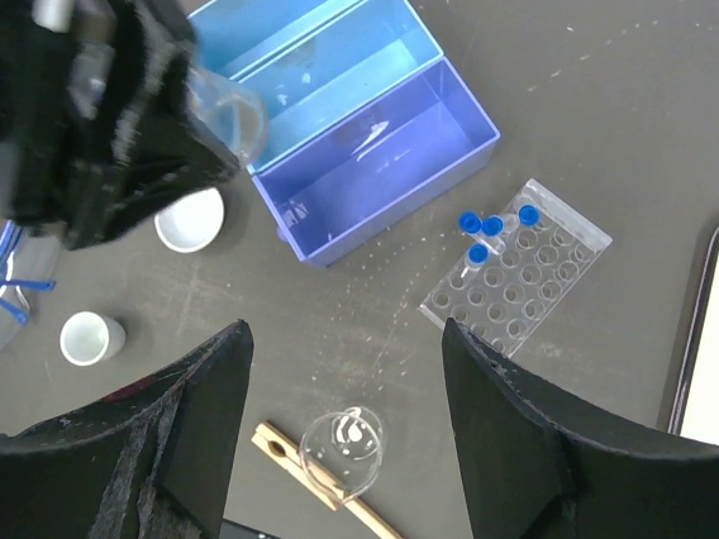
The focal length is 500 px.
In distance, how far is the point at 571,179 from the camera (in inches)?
15.92

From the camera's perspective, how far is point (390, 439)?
0.404 metres

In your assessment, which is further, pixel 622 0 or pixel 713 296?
pixel 622 0

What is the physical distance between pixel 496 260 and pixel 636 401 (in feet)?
0.493

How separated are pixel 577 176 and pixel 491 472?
1.185ft

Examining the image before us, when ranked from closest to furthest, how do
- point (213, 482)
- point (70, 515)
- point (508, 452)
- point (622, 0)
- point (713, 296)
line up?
point (70, 515)
point (508, 452)
point (213, 482)
point (713, 296)
point (622, 0)

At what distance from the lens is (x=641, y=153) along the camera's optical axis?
1.305 ft

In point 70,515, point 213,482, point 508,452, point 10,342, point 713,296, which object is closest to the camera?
point 70,515

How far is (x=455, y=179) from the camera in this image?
1.270 ft

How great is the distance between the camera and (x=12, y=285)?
17.87 inches

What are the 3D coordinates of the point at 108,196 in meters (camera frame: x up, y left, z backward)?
(0.024, 0.084, -0.164)

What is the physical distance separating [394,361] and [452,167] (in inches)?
6.46

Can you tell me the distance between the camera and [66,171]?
0.521ft

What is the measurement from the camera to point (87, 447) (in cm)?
6.0

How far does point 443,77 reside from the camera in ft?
1.250

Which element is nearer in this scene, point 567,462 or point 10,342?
point 567,462

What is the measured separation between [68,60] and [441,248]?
1.068ft

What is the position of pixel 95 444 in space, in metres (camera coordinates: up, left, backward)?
(-0.022, 0.034, -0.063)

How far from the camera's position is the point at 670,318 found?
38.0 centimetres

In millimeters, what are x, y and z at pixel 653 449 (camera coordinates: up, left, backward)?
(-22, -36, -60)

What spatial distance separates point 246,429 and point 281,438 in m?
0.037

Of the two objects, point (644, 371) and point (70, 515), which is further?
point (644, 371)
